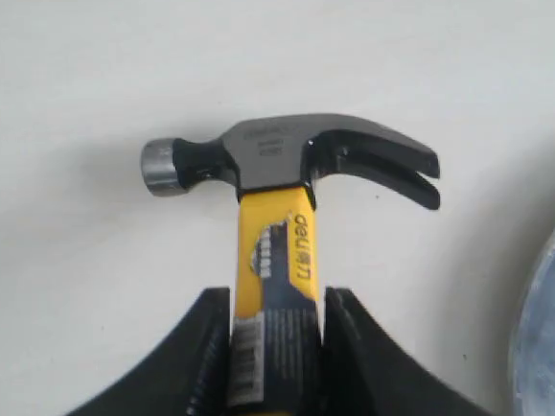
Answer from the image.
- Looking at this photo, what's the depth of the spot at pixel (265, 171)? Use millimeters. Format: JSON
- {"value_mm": 124}
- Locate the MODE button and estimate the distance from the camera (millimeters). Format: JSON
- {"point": null, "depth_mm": null}
